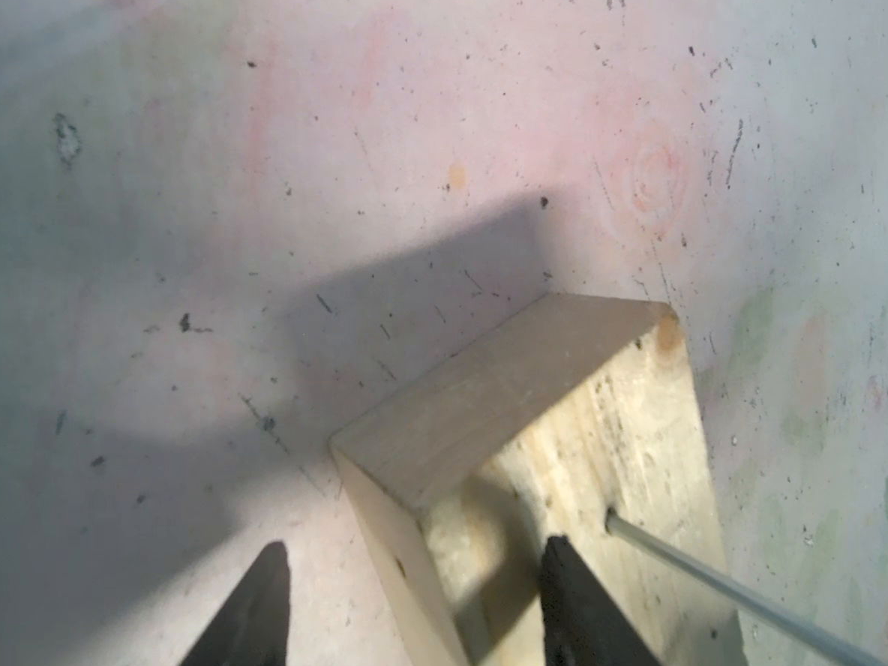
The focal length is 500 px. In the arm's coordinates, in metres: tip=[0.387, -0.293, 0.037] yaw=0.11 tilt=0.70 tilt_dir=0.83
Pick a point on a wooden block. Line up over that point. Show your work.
Wooden block: pixel (550, 429)
Going straight down, the gripper lands at: (412, 549)
Error right in the image: about 0.020 m
Error up in the image: about 0.022 m
Image right, in the arm's axes = (cos(yaw), sin(yaw)) = (cos(0.11), sin(0.11)) = (0.994, 0.110)
Image up, in the arm's axes = (-sin(yaw), cos(yaw)) = (-0.110, 0.994)
Move = error right * image right + error up * image up = 0.020 * (0.994, 0.110) + 0.022 * (-0.110, 0.994) = (0.017, 0.024) m
Target = tip + move = (0.387, -0.293) + (0.017, 0.024) = (0.404, -0.269) m
Distance to move = sqrt(0.017^2 + 0.024^2) = 0.029 m
Already lined up (within 0.02 m)? 0.029 >= 0.02, so no
